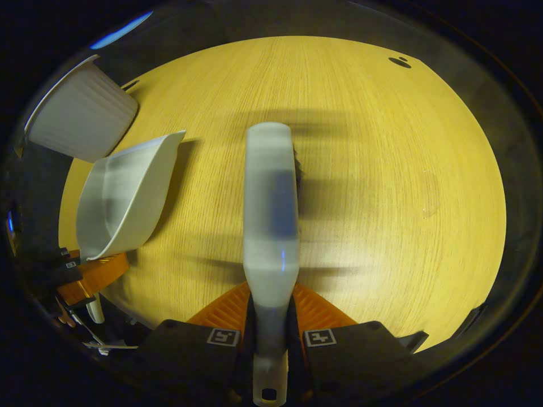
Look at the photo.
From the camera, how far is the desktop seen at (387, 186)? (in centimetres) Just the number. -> 14.2
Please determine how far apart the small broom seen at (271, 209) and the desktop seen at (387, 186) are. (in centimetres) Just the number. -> 11.6
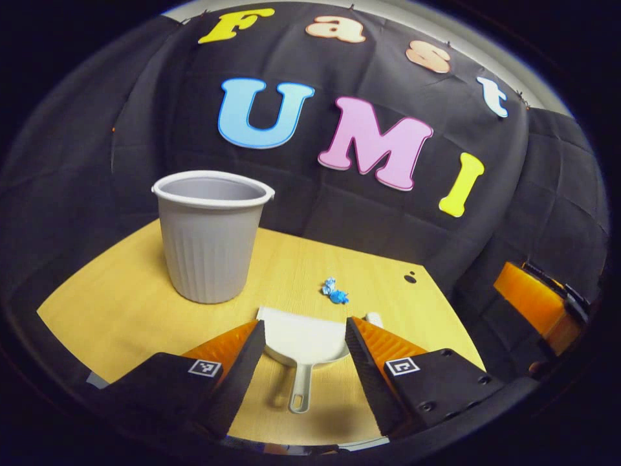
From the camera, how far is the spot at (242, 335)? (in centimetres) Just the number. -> 11.3
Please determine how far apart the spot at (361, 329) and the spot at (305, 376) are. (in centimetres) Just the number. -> 15.7
